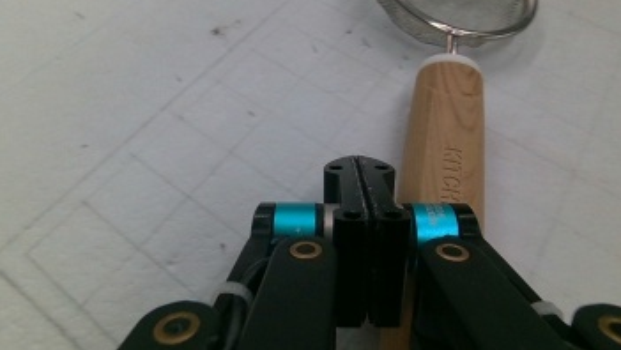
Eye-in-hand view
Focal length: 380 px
(1) What's the as-the-crow-flies distance from the spot at (321, 211) to the handle seen at (443, 136)? Use centimetres. Number only.
Solution: 4.0
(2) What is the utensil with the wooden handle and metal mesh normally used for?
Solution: Straining or sifting food
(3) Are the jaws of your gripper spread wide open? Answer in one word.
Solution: No
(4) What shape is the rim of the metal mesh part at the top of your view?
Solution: Round
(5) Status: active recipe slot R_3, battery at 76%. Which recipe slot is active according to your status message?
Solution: R_3
